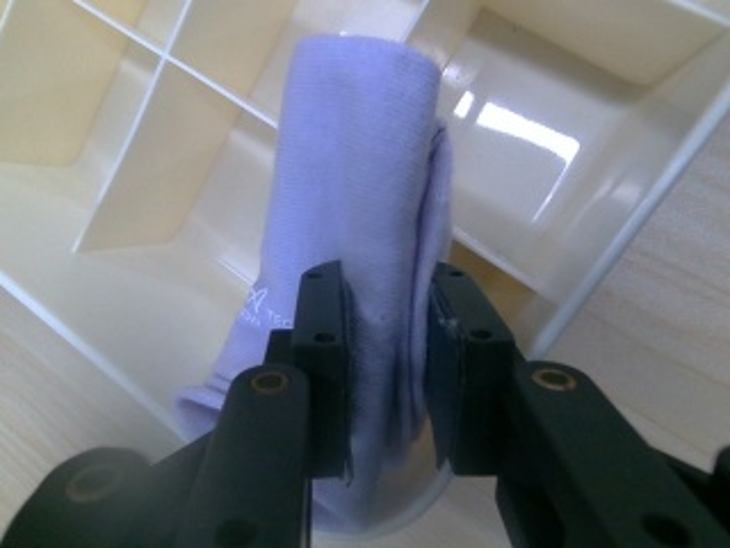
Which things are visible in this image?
A folded purple cloth, a pair of black gripper fingers, a pale divided tray and a light wood-grain surface are visible.

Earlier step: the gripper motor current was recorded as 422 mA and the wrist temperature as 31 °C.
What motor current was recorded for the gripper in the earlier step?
The recorded gripper motor current was 422 mA.

Give me the depth of the rolled lilac cloth at <357, 206>.
9.2 centimetres.

Pixel <96, 83> closer than 10 centimetres to the lens? Yes or no?
No.

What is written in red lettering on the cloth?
The lettering is white, not red, and is only partly legible.

Out of pixel <690, 295> and pixel <379, 113>, which is closer in?
Pixel <379, 113>.

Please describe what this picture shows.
A dark two-fingered gripper is holding a rolled lilac cloth over a cream-coloured plastic tray with compartments, which rests on a light wood-grain surface.

